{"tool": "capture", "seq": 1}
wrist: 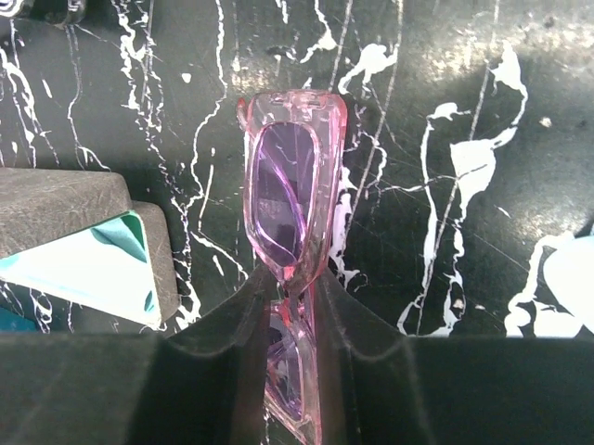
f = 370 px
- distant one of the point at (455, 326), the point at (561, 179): The point at (455, 326)
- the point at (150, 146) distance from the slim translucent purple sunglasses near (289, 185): 87mm
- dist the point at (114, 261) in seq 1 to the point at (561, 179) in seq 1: 219mm
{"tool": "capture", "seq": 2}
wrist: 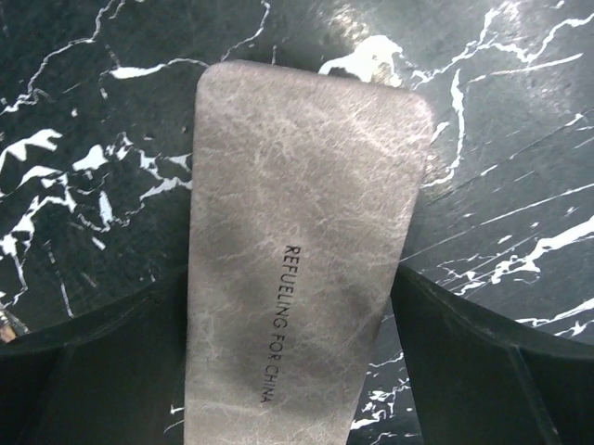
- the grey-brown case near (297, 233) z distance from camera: 109mm
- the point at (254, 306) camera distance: 119mm
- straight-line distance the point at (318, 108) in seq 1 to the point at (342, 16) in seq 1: 33mm
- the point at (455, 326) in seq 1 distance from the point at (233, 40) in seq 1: 141mm
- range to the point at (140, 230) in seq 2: 149mm
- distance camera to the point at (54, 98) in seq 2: 131mm
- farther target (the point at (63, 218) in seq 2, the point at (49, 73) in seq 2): The point at (63, 218) in seq 2
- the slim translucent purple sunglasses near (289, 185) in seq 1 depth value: 134mm
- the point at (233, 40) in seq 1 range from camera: 143mm
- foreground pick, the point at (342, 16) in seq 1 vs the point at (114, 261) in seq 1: The point at (342, 16) in seq 1
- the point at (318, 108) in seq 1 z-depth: 123mm
